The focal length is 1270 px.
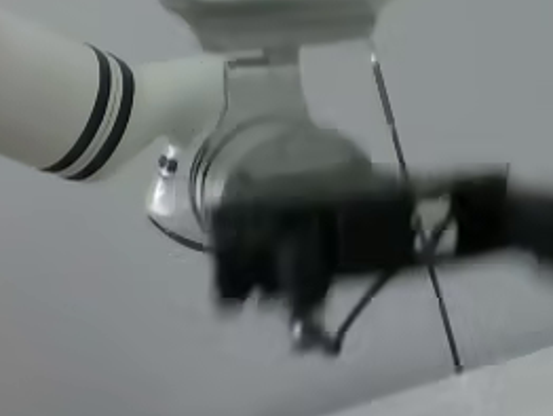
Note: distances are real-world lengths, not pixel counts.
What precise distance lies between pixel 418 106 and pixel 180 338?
221 millimetres

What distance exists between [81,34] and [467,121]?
258mm

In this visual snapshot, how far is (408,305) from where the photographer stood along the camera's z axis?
863 millimetres

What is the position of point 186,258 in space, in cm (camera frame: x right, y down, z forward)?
(-5.9, 3.3, 85.4)

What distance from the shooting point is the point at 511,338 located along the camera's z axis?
0.867 metres

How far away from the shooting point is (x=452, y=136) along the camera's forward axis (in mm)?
846

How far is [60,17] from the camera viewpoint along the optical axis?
0.828 metres

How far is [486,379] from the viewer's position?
0.828 m

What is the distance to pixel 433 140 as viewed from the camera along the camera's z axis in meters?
0.846

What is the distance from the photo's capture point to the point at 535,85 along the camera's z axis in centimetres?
84.3

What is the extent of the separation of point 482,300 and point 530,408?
0.413 ft

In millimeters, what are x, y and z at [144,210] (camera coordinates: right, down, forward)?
(-86, 1, 848)

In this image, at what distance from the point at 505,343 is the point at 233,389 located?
0.611ft

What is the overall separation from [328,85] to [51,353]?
25.2 cm

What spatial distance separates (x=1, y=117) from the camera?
519 mm

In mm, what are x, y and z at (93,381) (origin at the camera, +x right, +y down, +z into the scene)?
(-119, 113, 866)

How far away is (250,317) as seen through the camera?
0.861 meters
